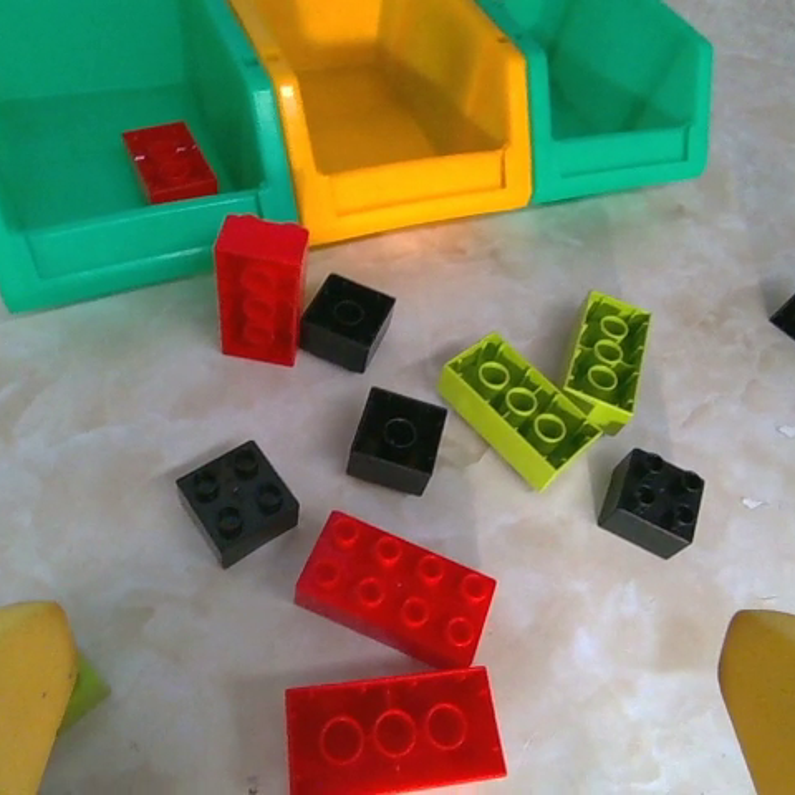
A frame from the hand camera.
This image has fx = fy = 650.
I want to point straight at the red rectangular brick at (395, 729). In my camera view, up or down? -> Down, in its own frame.
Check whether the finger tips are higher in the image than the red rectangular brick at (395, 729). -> Yes.
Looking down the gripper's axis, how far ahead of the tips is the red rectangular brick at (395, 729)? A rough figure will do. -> Approx. 6 cm.
